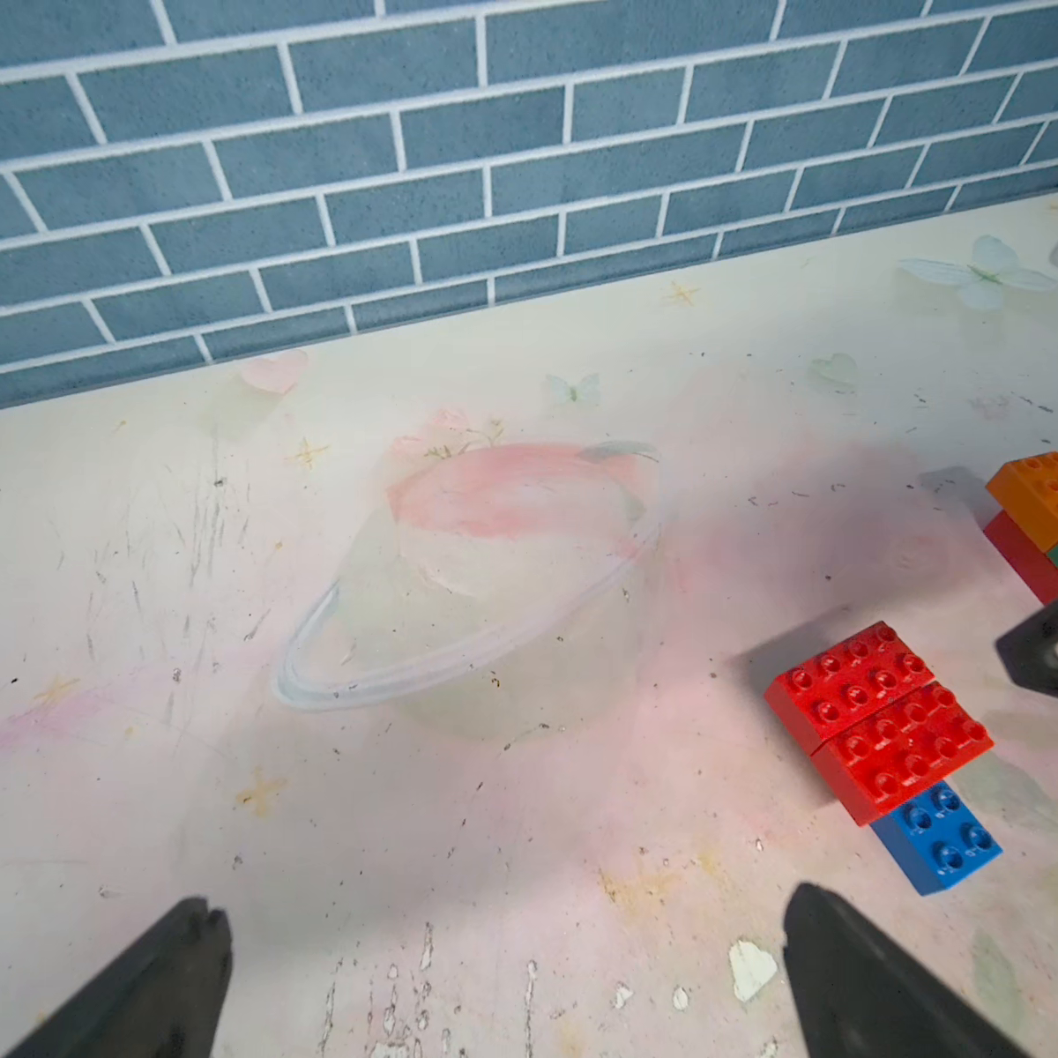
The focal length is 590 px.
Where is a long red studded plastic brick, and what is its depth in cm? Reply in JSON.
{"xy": [868, 670], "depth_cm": 26.6}
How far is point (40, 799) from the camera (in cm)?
29.0
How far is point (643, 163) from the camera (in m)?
0.458
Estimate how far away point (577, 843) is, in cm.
26.9
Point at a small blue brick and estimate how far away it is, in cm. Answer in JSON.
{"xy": [938, 843], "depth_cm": 23.6}
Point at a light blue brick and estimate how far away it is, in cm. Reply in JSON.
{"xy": [420, 60], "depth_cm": 37.5}
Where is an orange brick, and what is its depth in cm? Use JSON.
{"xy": [1044, 494], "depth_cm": 31.3}
